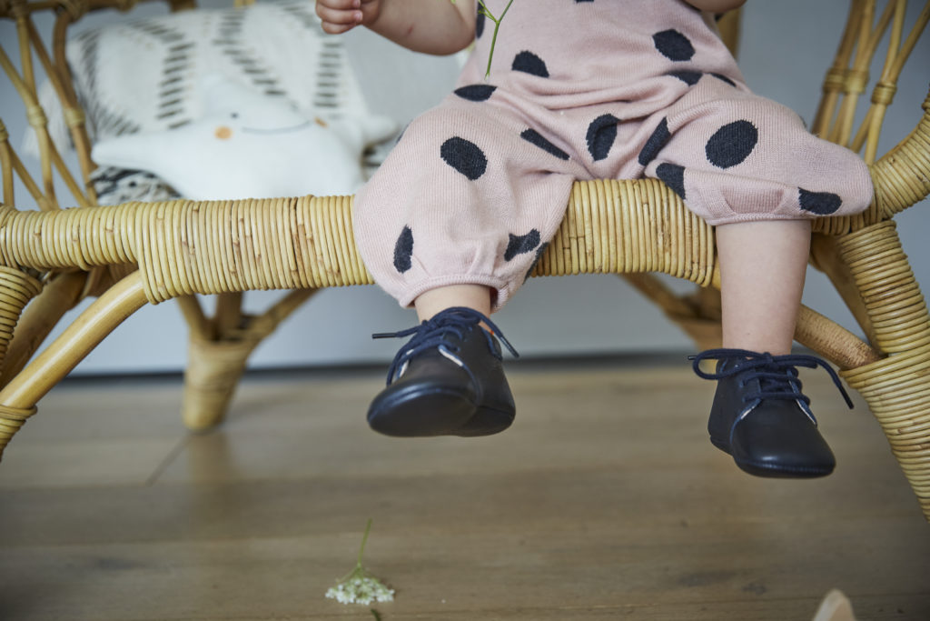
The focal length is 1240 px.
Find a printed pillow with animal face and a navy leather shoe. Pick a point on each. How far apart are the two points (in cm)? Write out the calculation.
Printed pillow with animal face: pixel (250, 149), depth: about 109.1 cm
Navy leather shoe: pixel (767, 415), depth: about 82.4 cm
Offset in the image plane: about 44.3 cm
Depth offset = 109.1 - 82.4 = 26.7 cm
Total distance = sqrt(offset in the image plane^2 + depth offset^2) = sqrt(44.3^2 + 26.7^2) = 51.7 cm
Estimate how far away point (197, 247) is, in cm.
90.5
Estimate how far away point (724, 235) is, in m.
0.89
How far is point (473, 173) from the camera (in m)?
0.88
